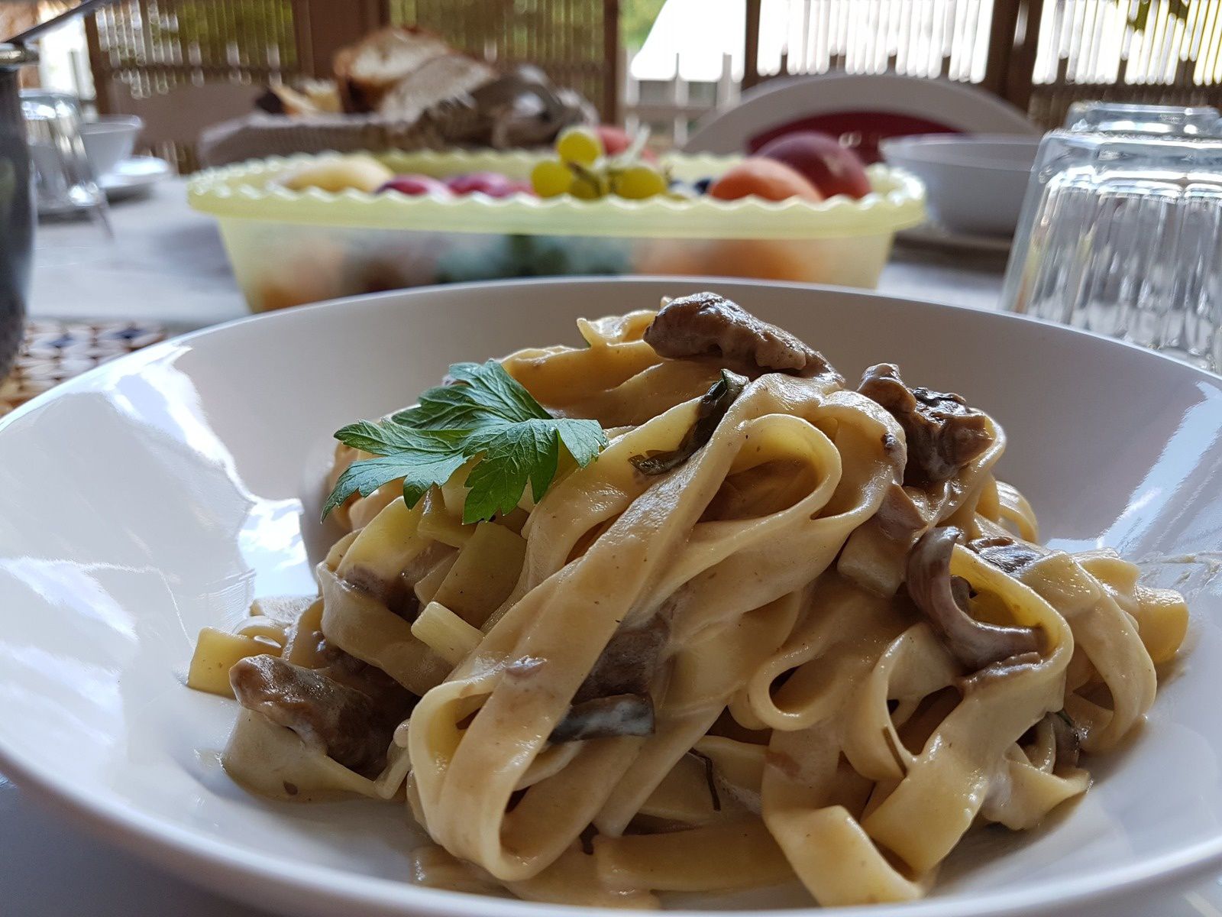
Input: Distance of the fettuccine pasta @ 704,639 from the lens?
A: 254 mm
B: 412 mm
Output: A
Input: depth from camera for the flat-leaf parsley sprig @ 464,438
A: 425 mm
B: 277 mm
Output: B
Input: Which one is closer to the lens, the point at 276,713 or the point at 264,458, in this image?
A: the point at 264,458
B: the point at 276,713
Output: B
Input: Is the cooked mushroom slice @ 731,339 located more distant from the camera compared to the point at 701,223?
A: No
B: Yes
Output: A
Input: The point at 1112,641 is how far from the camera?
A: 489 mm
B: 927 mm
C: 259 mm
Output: C
